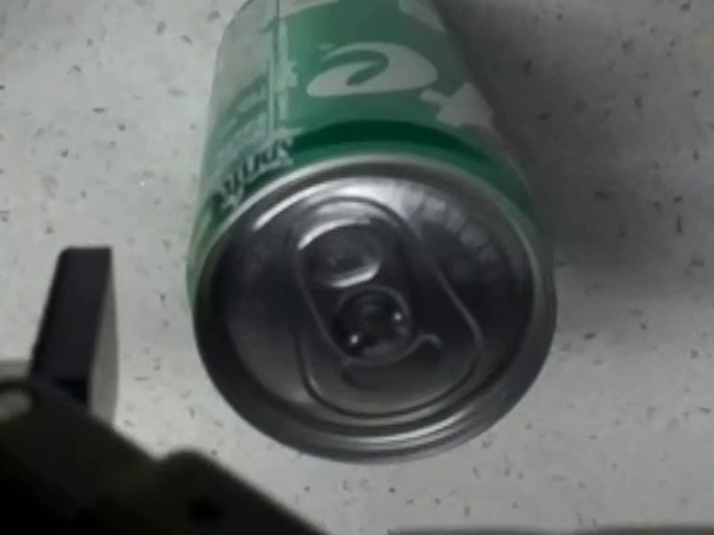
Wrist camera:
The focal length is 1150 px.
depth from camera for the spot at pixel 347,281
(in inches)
around 6.7 in
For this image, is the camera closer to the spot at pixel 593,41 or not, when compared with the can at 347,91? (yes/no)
no
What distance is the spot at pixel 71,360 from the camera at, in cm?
around 12.7 cm
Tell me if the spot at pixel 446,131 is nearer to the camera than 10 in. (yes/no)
yes
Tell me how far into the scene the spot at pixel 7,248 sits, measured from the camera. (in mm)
around 280 mm
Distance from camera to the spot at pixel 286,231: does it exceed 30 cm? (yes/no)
no
